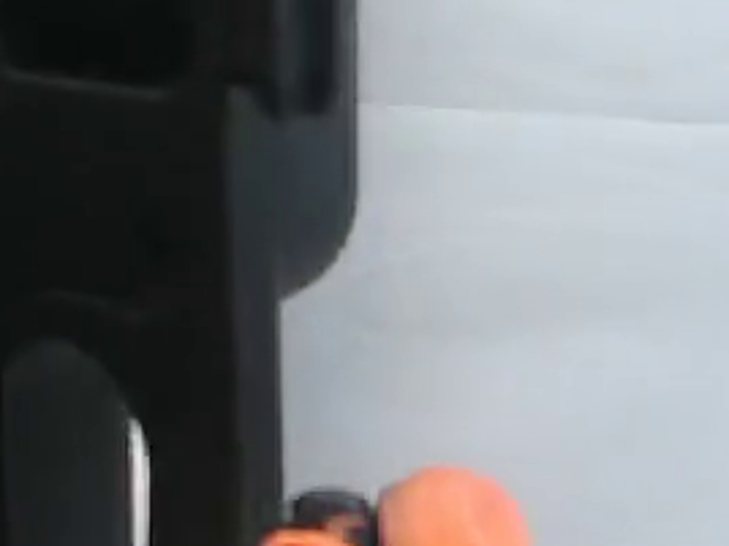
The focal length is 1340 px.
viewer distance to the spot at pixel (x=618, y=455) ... 61.2 centimeters
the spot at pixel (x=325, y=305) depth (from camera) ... 68.2 centimeters
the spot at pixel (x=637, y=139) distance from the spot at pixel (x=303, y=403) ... 22.3 centimeters
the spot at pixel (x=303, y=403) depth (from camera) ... 69.4 centimeters
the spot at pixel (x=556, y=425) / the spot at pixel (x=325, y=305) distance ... 13.4 centimeters
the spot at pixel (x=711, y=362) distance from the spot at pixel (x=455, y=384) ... 12.7 centimeters
